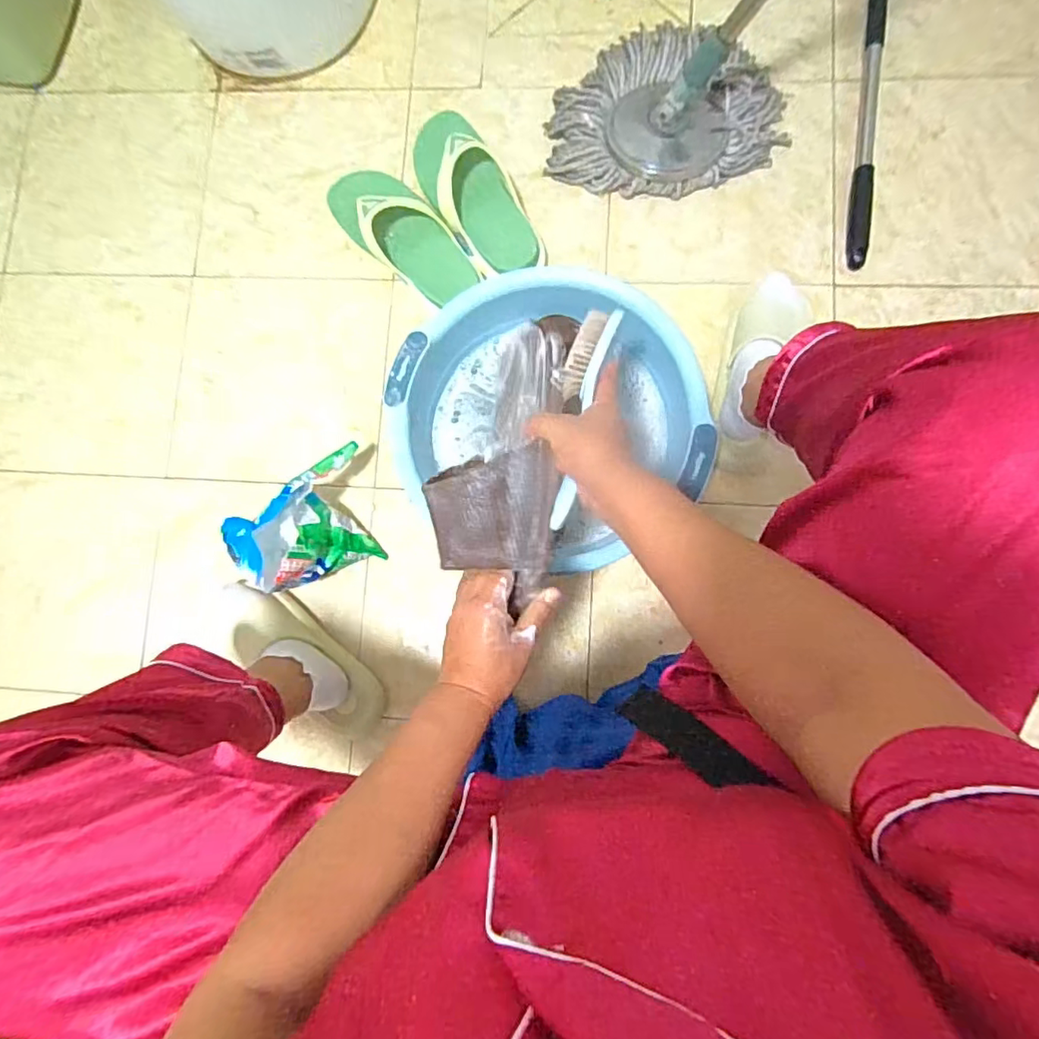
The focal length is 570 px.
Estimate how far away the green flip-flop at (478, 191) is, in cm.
80.8
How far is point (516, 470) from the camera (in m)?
0.479
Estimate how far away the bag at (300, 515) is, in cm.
75.0
